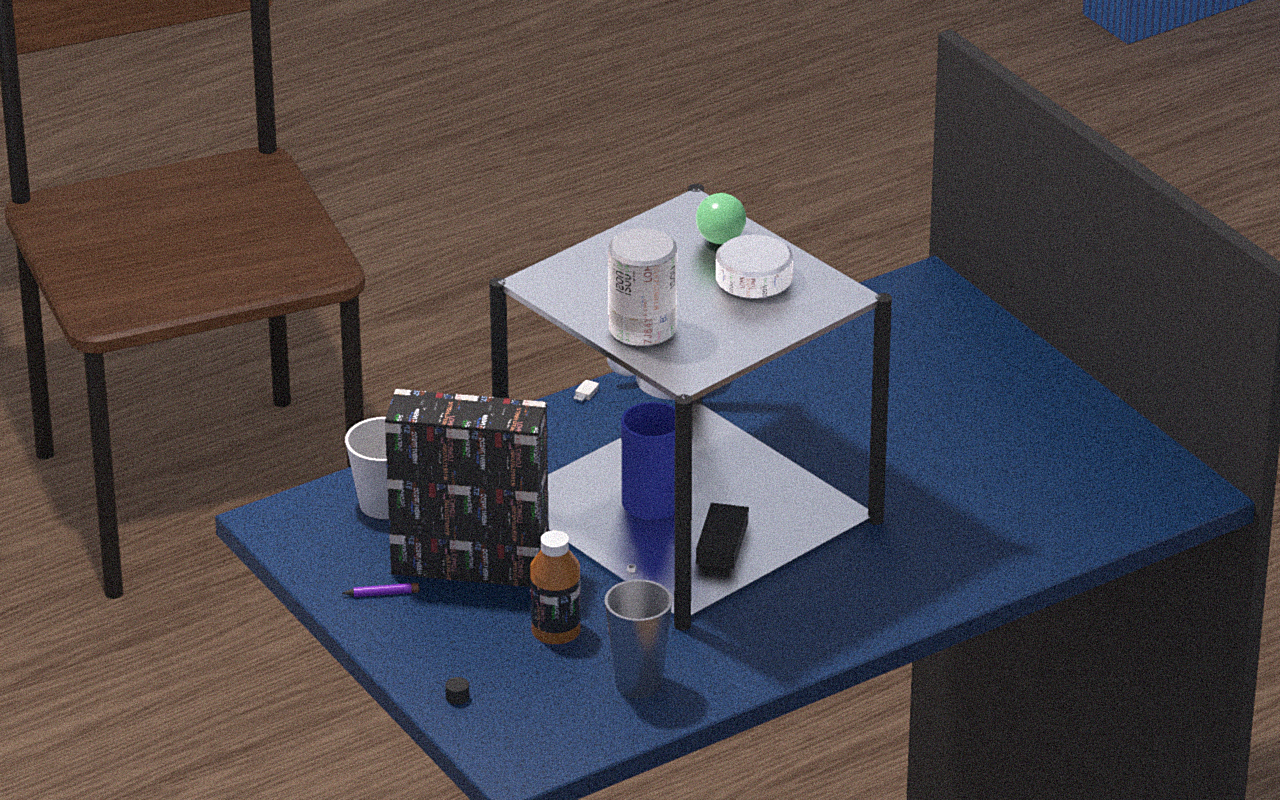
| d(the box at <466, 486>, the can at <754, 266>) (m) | 0.40 |
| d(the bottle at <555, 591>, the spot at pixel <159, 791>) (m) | 1.47 |
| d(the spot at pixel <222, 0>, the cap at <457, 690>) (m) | 1.98 |
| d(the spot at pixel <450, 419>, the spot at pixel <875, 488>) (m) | 0.51 |
